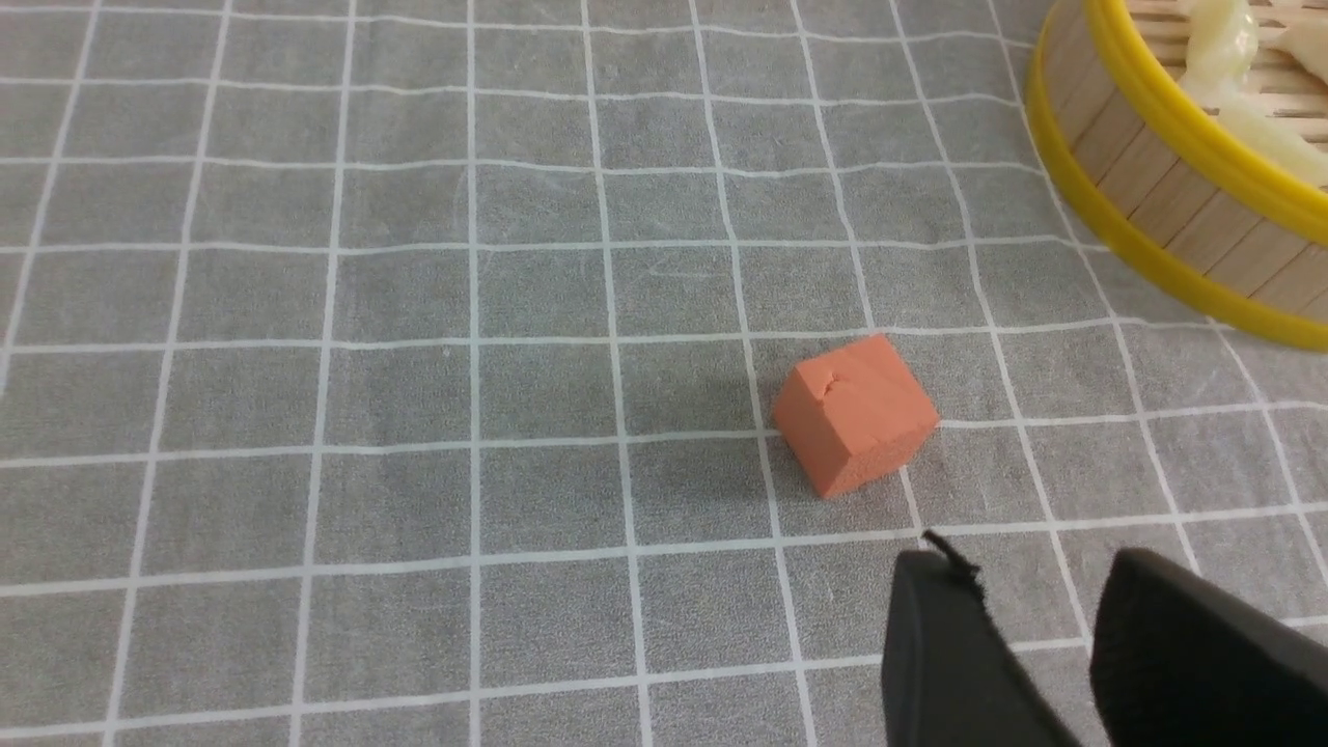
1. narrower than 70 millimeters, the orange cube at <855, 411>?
yes
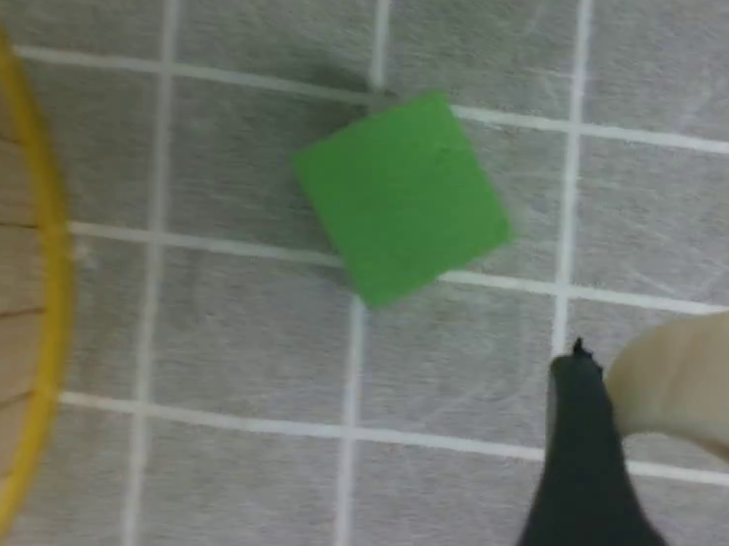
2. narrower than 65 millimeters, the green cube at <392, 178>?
yes
